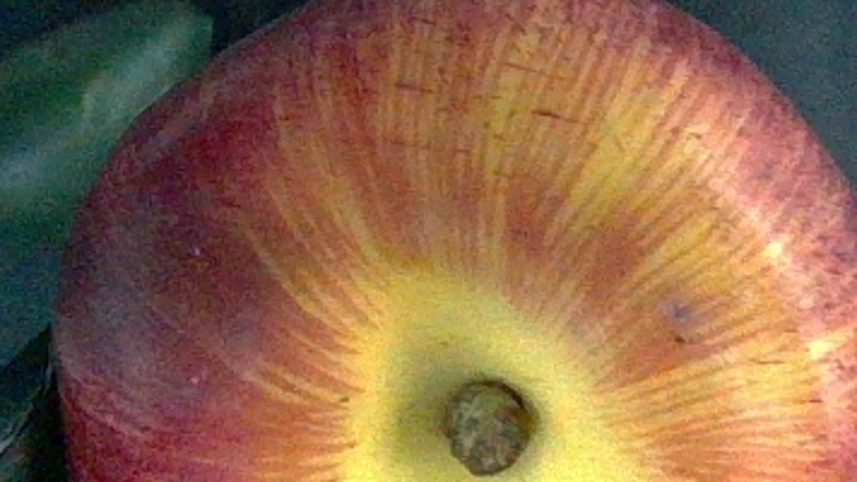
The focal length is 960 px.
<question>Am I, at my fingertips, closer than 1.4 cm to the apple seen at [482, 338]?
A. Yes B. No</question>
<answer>B. No</answer>
